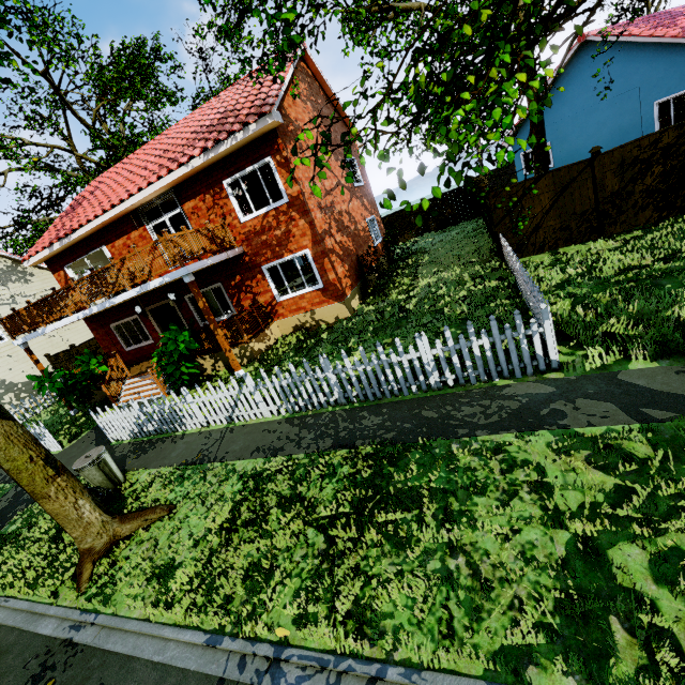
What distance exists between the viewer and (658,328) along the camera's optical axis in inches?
220

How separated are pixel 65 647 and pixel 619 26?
1137 inches

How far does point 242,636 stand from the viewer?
3.79 metres

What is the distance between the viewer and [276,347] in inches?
490

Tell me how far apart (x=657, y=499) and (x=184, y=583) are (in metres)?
5.71

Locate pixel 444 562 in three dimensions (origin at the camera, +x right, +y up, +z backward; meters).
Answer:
(1.08, -2.33, -3.63)

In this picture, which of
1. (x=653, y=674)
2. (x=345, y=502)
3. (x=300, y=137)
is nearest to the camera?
(x=653, y=674)

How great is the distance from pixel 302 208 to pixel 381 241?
8.71 metres

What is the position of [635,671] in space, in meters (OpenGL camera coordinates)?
(2.12, -2.39, -2.48)

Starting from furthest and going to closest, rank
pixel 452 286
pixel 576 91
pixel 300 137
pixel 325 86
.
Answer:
pixel 576 91
pixel 325 86
pixel 452 286
pixel 300 137

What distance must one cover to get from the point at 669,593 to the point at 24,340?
1880 centimetres

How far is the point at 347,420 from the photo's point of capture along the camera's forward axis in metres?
6.70

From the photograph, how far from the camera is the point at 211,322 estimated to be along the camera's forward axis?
10.6 m

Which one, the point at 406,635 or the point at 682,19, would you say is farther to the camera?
the point at 682,19

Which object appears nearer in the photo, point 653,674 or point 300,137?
point 653,674

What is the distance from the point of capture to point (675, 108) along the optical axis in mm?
15492

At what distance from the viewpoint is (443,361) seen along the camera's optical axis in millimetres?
6172

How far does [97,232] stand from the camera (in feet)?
45.9

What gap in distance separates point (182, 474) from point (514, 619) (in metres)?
6.42

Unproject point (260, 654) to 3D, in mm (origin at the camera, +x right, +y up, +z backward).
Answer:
(-837, -3190, -3502)

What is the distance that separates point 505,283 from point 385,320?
140 inches

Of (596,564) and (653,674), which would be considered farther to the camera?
(596,564)

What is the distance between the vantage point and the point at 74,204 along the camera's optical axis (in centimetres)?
1628
